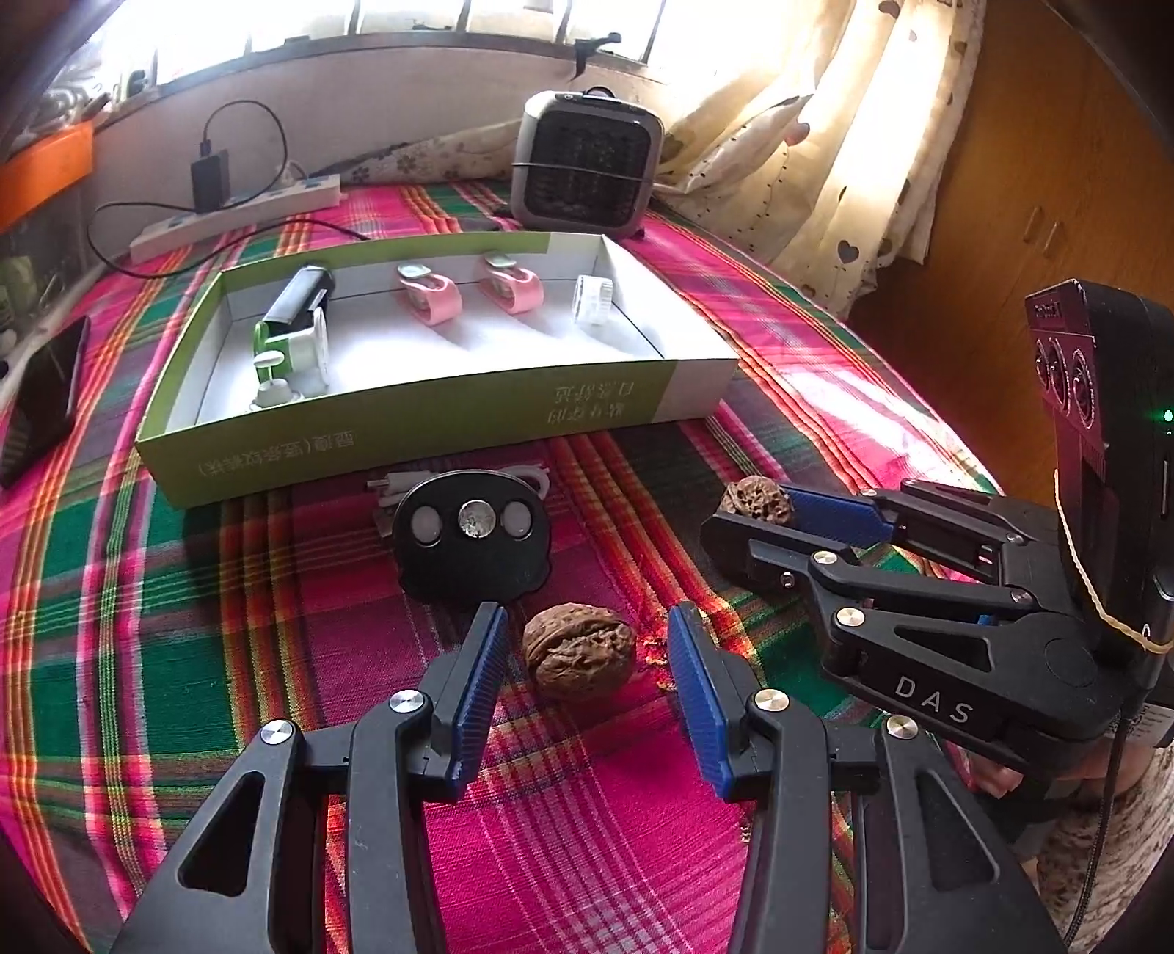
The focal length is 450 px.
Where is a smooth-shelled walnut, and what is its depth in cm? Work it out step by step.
Pixel: (580, 651)
Opposite edges: (522, 651), (636, 656)
Apparent span = sqrt((636 - 522)^2 + (656 - 651)^2) = 114 px
True span ≈ 2.9 cm
Depth = focal length * true span / apparent span = 450 * 2.9 / 114 = 11.4 cm
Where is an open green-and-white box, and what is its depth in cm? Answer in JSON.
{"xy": [440, 419], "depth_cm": 14.5}
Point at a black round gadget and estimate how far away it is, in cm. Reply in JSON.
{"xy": [471, 536], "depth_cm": 11.6}
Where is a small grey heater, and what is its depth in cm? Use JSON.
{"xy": [587, 164], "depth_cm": 29.6}
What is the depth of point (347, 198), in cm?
36.3
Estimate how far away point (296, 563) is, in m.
0.122
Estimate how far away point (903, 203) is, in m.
0.606
